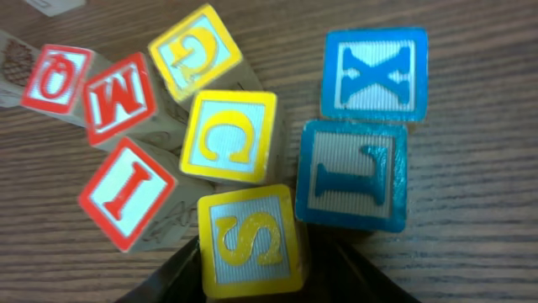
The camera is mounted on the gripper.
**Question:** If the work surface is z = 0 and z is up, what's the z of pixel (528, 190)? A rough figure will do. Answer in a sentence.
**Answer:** It's 0 centimetres up.

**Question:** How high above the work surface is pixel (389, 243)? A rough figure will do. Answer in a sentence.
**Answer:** Its height is 0 centimetres.

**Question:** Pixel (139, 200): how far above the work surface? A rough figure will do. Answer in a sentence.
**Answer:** It's 3 centimetres up.

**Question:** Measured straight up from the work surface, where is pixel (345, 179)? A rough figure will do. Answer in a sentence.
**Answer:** Its height is 3 centimetres.

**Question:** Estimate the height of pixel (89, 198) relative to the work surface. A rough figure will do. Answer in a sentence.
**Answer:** Its height is 3 centimetres.

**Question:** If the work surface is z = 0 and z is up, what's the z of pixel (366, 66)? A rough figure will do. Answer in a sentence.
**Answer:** Its height is 3 centimetres.

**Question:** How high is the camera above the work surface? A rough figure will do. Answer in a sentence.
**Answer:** It's 11 centimetres up.

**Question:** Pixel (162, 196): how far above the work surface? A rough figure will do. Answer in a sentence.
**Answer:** Its height is 3 centimetres.

